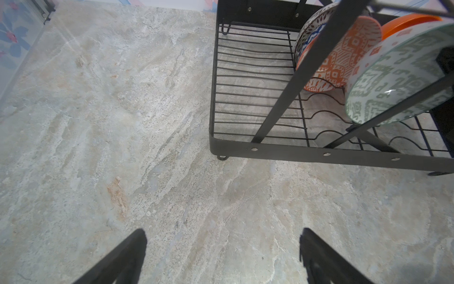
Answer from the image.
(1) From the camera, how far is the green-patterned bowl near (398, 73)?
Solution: About 7.3 inches from the camera.
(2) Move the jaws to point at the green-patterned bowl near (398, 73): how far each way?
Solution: 8.0 inches right and 2.9 inches up in the gripper frame.
